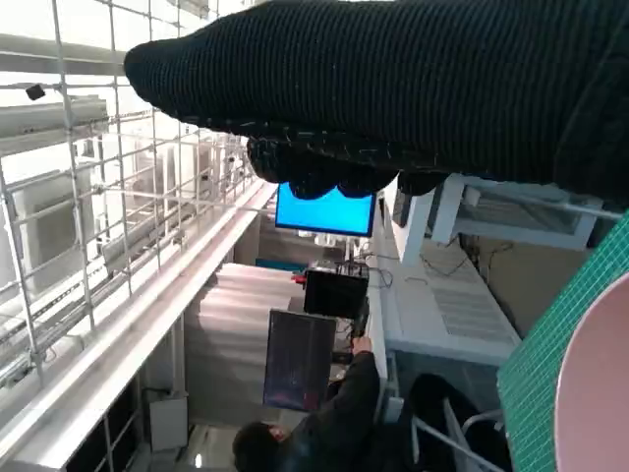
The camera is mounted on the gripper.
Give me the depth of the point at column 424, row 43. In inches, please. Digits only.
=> 3.3
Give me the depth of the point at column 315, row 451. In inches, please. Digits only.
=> 48.9
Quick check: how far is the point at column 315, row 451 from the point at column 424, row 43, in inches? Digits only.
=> 53.8
